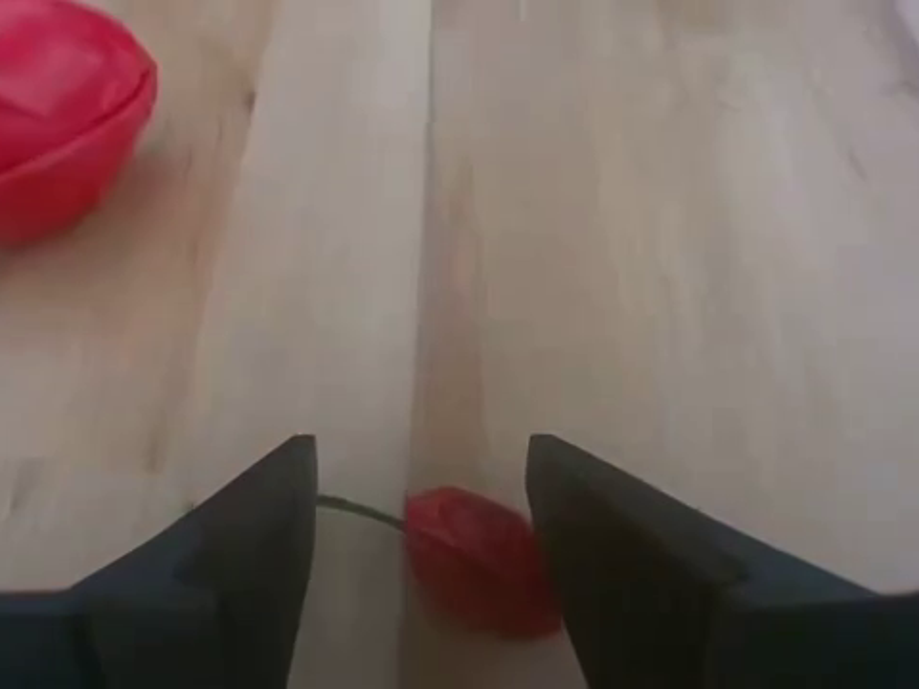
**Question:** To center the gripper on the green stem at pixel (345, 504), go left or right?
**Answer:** left

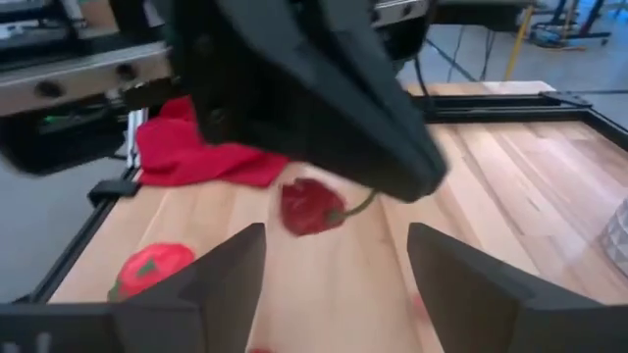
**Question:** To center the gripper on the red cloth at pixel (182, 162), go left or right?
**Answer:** left

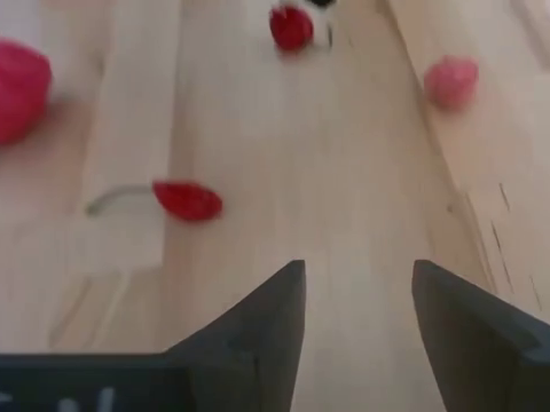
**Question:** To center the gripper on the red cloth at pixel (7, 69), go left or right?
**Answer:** left

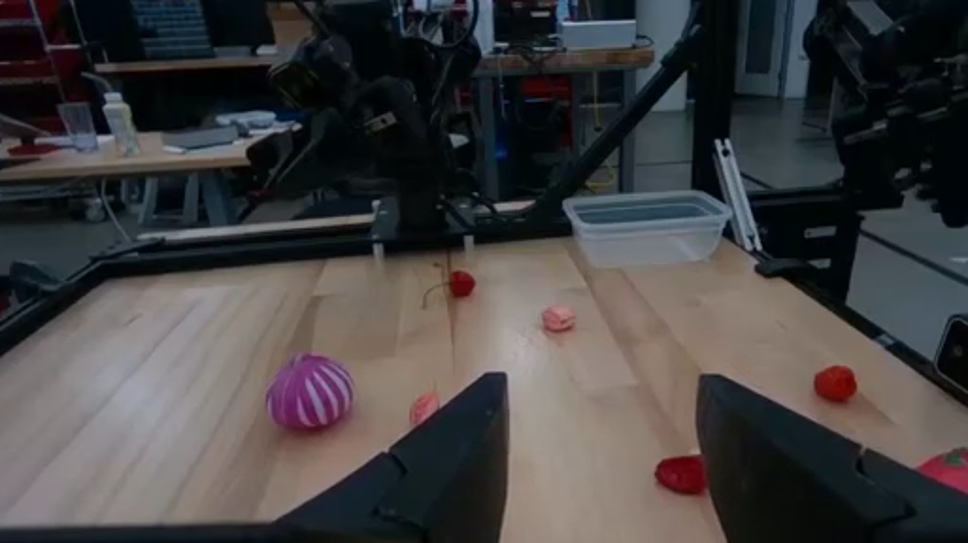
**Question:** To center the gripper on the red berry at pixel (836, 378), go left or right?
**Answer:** right

